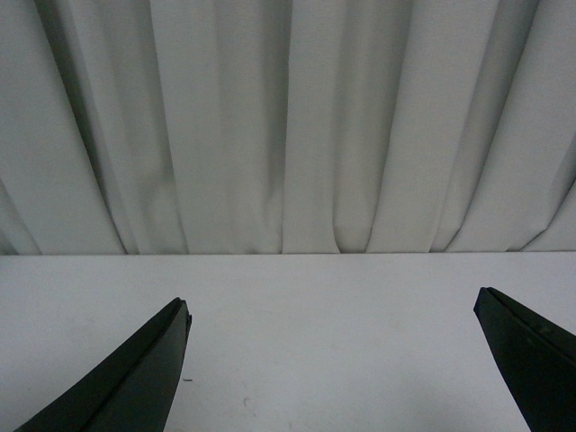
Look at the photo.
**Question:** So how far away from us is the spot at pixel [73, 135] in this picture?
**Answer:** 42.7 centimeters or so.

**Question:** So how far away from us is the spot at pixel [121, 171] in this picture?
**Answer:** 45.2 centimeters or so.

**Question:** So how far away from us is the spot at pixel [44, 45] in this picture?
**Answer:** 37.6 centimeters or so.

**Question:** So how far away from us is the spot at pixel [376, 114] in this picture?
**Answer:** 42.2 centimeters or so.

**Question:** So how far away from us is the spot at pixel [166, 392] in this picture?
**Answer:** 8.8 centimeters or so.

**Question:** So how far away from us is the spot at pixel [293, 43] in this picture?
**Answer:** 35.6 centimeters or so.

